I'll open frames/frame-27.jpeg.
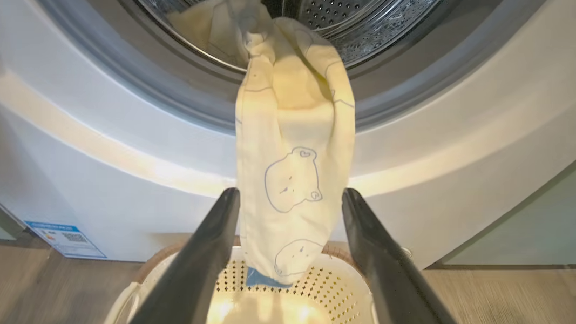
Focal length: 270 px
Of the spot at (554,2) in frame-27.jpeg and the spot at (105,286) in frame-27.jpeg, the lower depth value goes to the spot at (554,2) in frame-27.jpeg.
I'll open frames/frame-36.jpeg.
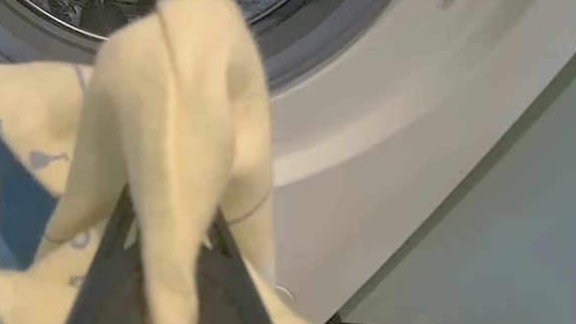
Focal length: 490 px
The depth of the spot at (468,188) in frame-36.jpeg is 460 millimeters.
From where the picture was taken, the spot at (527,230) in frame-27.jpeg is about 342 millimeters away.
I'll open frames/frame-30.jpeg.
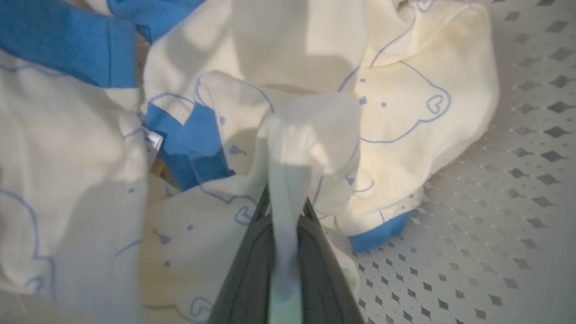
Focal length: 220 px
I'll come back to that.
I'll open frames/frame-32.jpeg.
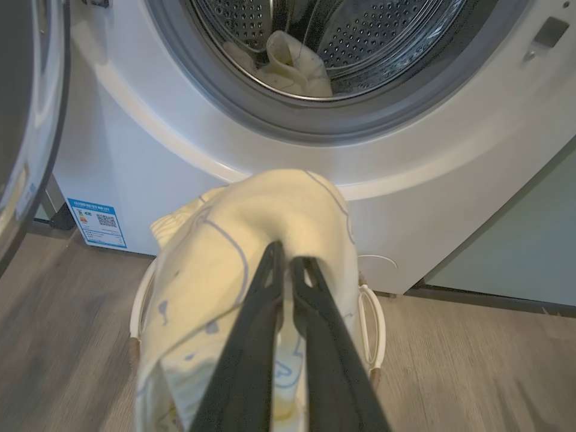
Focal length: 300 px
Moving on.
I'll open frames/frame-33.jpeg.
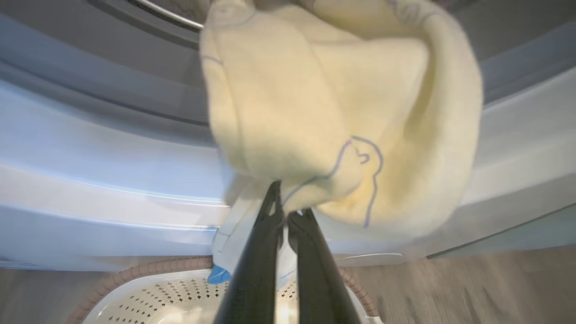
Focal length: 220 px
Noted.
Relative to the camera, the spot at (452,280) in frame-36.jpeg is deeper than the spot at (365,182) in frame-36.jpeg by 147 millimeters.
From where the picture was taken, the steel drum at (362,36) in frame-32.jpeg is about 568 millimeters away.
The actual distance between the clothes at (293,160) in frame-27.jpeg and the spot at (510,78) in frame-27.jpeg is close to 180 millimeters.
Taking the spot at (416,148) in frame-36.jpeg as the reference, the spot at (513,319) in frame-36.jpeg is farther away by 268 millimeters.
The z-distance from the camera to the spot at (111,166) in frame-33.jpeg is 115 millimeters.
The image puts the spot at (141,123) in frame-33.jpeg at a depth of 96 millimeters.
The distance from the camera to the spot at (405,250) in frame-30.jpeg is 165 millimeters.
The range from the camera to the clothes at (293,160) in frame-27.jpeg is 235 millimeters.
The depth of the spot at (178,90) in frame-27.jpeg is 205 millimeters.
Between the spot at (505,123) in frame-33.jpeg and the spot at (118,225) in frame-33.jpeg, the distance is 231 millimeters.
